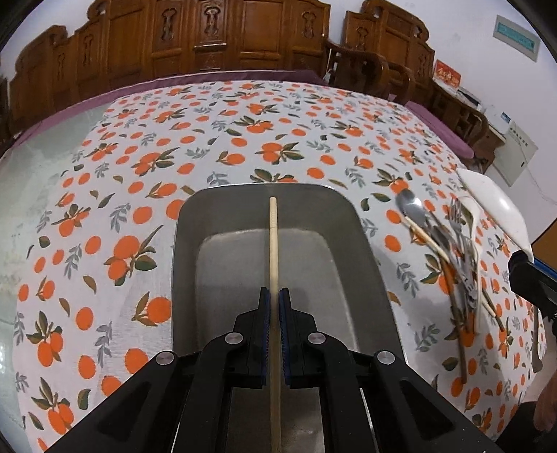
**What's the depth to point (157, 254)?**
Its depth is about 170 millimetres.

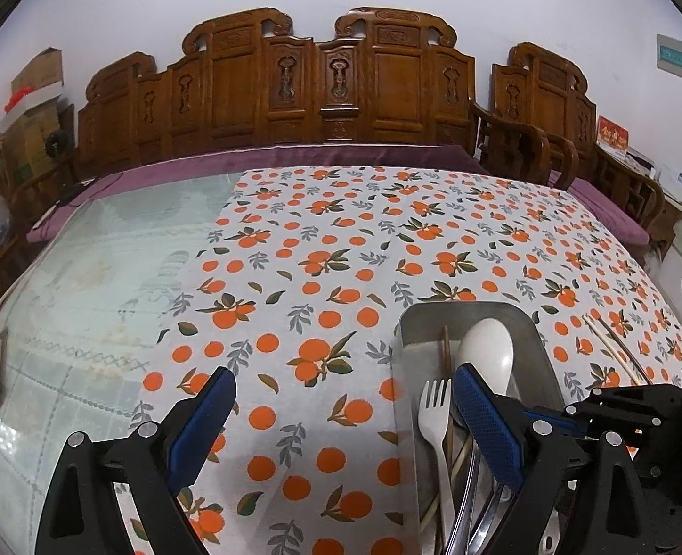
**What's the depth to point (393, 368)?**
Its depth is about 230 millimetres.

